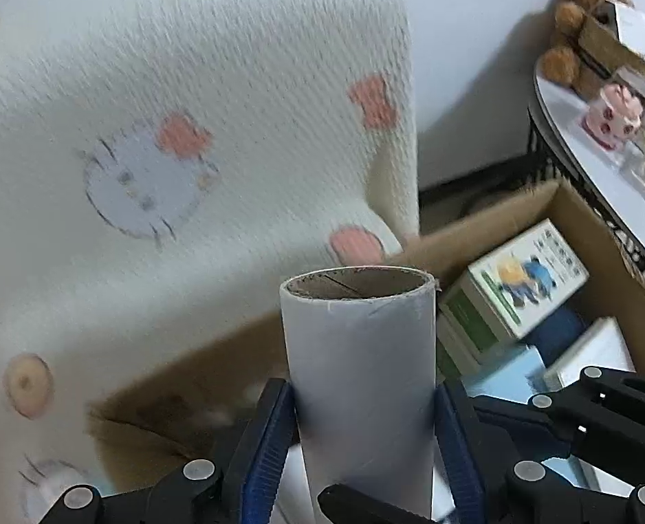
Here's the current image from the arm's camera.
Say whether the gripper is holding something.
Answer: Yes, the gripper is holding something between its fingers.
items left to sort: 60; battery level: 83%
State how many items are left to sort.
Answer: 60 items
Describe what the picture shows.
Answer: A black gripper holds a pale cardboard tube in front of an open cardboard box of small packages, with a cream cloth printed with cartoon cat faces on the left and a white-topped table at the upper right.
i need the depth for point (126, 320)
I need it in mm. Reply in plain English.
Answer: Approximately 354mm.
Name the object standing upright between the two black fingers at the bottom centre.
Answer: A pale cardboard tube.
